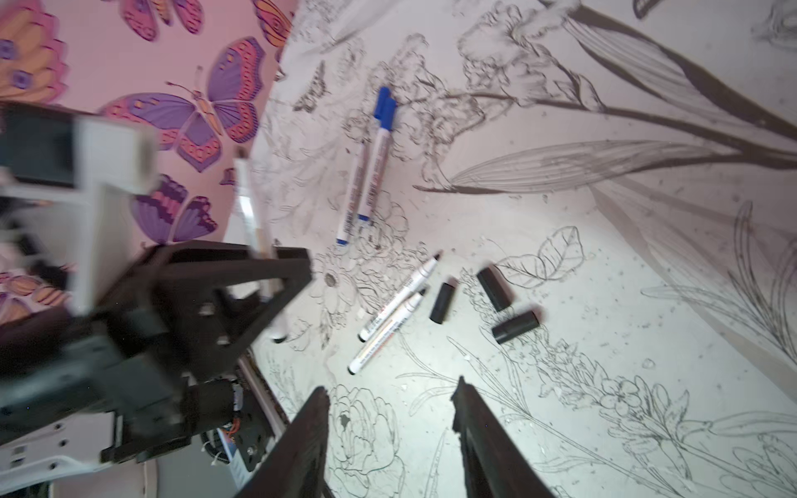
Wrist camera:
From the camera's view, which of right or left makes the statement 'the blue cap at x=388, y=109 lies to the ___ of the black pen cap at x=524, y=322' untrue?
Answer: right
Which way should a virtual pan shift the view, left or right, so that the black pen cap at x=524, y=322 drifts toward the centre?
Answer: right
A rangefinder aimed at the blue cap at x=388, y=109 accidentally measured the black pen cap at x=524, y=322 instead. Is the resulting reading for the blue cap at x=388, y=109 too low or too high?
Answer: too low
